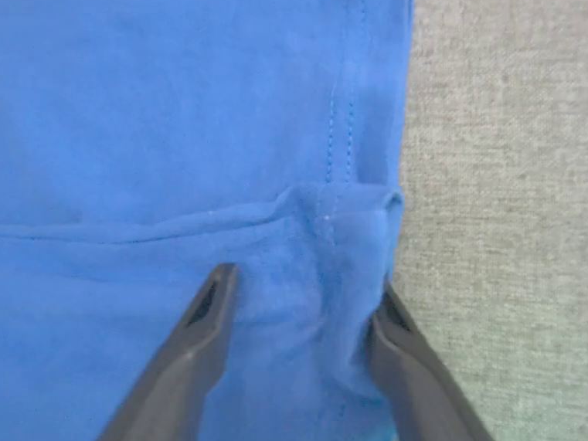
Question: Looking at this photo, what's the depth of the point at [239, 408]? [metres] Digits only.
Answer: 0.104

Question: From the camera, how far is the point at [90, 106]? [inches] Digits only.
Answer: 5.1

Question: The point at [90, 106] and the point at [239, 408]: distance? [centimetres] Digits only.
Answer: 11.0

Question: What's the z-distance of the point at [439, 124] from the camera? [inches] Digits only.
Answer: 3.9

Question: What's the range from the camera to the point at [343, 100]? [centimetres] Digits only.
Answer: 10.3

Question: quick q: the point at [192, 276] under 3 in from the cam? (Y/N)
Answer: N

